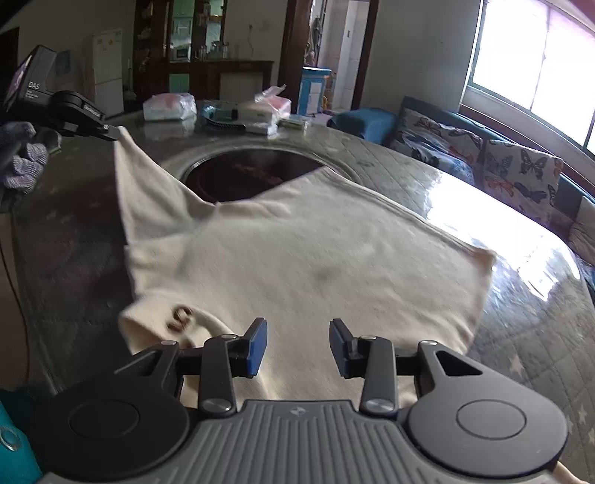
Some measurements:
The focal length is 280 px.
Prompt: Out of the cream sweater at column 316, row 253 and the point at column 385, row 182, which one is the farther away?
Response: The point at column 385, row 182.

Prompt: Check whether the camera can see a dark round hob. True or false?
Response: True.

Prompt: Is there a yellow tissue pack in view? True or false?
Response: False.

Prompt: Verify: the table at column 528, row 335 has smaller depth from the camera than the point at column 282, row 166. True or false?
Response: True.

